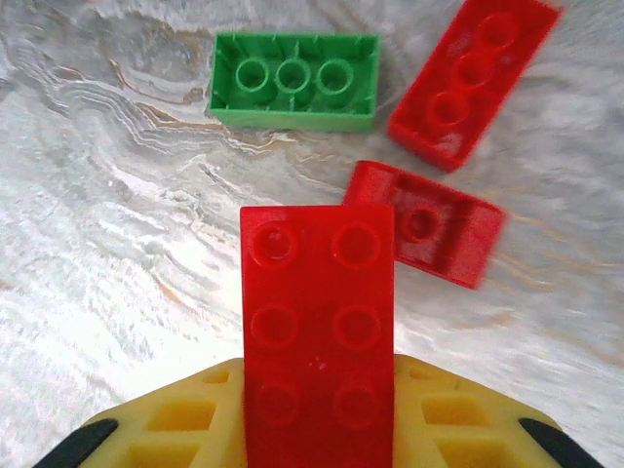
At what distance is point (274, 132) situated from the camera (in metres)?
0.168

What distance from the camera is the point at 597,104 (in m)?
0.151

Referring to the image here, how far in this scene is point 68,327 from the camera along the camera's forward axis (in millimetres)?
181

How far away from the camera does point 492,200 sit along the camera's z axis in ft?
0.512

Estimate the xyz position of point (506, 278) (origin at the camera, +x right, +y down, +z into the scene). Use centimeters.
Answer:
(7.9, 1.8, 15.5)

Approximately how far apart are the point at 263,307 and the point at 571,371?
14.2 centimetres

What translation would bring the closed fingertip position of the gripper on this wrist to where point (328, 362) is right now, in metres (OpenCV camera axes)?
(0.002, -0.010, -0.017)

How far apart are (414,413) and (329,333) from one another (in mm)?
21

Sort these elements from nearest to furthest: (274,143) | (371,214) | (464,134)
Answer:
1. (371,214)
2. (464,134)
3. (274,143)

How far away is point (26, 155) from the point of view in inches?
7.22

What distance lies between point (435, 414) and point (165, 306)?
14.1 cm

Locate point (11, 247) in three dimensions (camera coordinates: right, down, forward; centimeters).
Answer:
(-14.8, 0.6, 18.5)

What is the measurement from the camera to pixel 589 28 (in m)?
0.151

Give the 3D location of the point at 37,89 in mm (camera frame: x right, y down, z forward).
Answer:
(-134, -70, 183)

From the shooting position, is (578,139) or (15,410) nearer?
(578,139)

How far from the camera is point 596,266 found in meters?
0.151

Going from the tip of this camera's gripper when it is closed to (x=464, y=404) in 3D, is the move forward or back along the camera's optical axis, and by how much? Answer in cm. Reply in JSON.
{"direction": "back", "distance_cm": 2.3}

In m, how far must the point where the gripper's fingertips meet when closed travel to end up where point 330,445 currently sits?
0.018

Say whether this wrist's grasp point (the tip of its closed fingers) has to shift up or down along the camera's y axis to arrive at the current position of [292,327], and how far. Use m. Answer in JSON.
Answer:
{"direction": "up", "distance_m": 0.017}

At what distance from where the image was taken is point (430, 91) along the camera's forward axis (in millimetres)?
139

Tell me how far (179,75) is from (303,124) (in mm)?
66

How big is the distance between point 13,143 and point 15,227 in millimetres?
41

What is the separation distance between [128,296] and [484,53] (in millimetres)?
180

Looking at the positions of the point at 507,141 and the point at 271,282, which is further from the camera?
the point at 507,141

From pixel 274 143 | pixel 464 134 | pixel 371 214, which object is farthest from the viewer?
pixel 274 143

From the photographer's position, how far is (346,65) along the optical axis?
0.462 feet

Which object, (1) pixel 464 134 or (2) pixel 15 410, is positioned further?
(2) pixel 15 410
